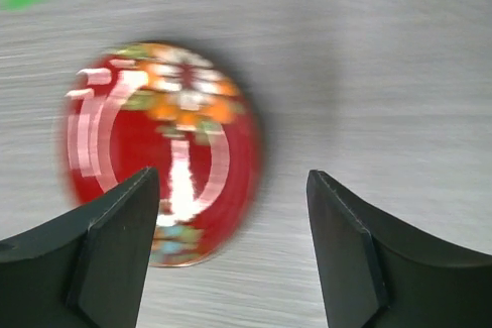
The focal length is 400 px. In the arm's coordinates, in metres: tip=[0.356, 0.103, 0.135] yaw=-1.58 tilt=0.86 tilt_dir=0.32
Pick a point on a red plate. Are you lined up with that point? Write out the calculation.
Red plate: pixel (152, 104)
Going straight down, the gripper lands at: (294, 144)
Error right in the image ≈ -0.099 m
Error up in the image ≈ 0.024 m
Image right, in the arm's axes = (cos(yaw), sin(yaw)) = (cos(-1.58), sin(-1.58)) = (-0.009, -1.000)
Image up, in the arm's axes = (-sin(yaw), cos(yaw)) = (1.000, -0.009)
Move = error right * image right + error up * image up = -0.099 * (-0.009, -1.000) + 0.024 * (1.000, -0.009) = (0.025, 0.099) m
Goal = tip + move = (0.356, 0.103) + (0.025, 0.099) = (0.381, 0.202) m
Distance to move = sqrt(0.025^2 + 0.099^2) = 0.102 m
Lined up (within 0.02 m)? 0.102 >= 0.02, so no
